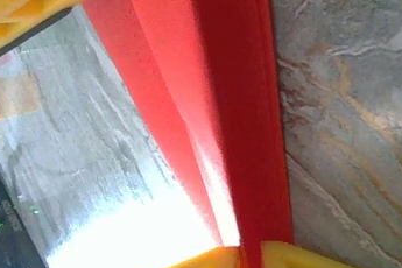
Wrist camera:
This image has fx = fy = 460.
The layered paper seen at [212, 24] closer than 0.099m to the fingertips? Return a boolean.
true
